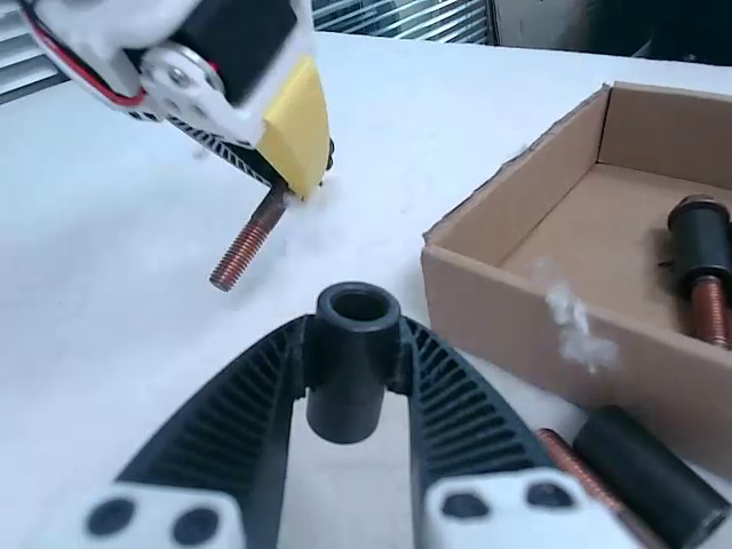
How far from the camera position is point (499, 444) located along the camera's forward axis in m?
0.089

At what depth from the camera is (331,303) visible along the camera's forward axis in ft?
0.388

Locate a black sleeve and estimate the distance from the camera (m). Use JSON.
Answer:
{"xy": [349, 395], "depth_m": 0.119}

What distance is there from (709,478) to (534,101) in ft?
1.002

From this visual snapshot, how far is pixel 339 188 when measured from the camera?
0.313 meters

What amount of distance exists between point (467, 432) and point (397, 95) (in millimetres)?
387

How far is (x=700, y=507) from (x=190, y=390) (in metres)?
0.164

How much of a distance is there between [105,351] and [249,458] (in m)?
0.163

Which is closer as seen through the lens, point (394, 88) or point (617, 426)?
point (617, 426)

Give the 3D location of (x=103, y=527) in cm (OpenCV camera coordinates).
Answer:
(-3.8, 3.5, 7.1)

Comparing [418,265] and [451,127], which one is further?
[451,127]

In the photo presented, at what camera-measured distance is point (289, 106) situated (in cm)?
16.1

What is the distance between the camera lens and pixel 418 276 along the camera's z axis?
0.757ft

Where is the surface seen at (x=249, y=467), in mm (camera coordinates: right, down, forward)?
(-21, 32, 86)

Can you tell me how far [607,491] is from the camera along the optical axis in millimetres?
134

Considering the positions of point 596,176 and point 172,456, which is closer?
point 172,456

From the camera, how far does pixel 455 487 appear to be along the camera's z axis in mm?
79

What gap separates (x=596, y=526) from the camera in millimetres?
72
